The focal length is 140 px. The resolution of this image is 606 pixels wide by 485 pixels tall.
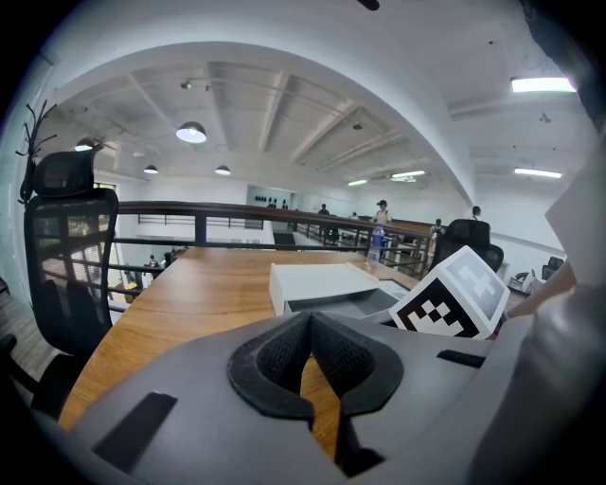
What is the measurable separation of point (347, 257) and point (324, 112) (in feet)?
12.706

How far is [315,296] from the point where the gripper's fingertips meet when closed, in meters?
0.155

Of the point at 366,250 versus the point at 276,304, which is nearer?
the point at 276,304

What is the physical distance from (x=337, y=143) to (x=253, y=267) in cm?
498.4

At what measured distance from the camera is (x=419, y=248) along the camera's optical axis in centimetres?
173.6

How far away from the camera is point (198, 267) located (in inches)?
16.33

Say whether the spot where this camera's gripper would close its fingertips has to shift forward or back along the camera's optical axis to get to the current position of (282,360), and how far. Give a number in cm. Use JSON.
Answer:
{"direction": "back", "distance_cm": 3.9}

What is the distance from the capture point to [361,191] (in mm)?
6301

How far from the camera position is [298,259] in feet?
2.256

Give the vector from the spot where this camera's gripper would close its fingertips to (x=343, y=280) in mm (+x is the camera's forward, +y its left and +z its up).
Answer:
(227, -79, -42)

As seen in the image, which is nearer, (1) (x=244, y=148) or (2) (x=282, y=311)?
(2) (x=282, y=311)

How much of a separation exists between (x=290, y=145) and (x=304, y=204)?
2.424 metres

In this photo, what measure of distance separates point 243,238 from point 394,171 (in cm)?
615.0

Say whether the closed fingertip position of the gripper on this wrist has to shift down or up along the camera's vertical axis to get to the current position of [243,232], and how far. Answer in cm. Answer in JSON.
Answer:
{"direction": "up", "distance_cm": 41.4}

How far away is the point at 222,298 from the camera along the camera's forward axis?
29.4cm

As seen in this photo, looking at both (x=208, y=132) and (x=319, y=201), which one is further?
(x=319, y=201)

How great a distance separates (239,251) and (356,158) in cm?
551.3

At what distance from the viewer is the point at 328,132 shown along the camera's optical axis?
353.8 cm

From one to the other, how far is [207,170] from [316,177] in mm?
4549

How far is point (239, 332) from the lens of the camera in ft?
0.235

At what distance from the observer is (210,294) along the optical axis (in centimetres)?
30.0

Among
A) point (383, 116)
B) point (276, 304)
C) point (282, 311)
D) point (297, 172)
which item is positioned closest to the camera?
point (282, 311)

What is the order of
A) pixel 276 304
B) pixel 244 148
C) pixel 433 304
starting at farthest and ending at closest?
pixel 244 148 → pixel 276 304 → pixel 433 304

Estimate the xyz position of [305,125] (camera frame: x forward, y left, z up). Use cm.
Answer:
(352.7, 6.8, 341.8)

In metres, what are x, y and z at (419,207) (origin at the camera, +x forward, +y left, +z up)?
(4.569, -4.271, 1.293)

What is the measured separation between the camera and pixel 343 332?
74mm

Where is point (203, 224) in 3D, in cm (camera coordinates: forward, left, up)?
(70.1, 58.9, 10.0)
